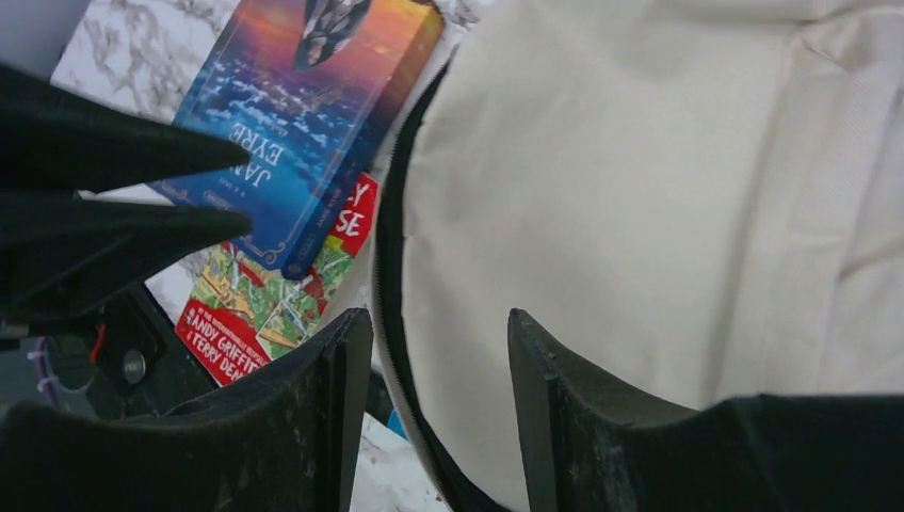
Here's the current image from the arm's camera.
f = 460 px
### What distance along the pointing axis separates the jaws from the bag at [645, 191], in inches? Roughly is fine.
4 inches

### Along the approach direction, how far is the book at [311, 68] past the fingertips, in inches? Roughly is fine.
9 inches

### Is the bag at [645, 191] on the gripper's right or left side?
right

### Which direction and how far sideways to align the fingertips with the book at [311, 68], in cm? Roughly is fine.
left 9 centimetres

